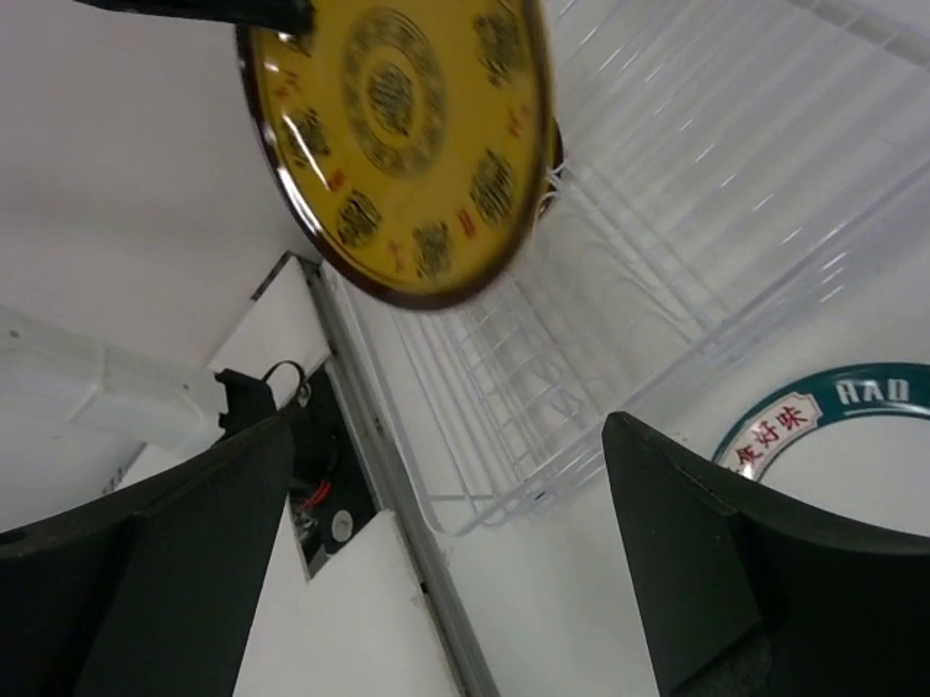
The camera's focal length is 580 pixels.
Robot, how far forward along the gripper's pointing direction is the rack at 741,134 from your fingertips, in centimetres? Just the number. 29.3
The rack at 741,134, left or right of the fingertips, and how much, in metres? 0.200 to the right
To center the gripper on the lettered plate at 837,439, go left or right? right
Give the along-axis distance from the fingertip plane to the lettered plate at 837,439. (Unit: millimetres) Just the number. 75
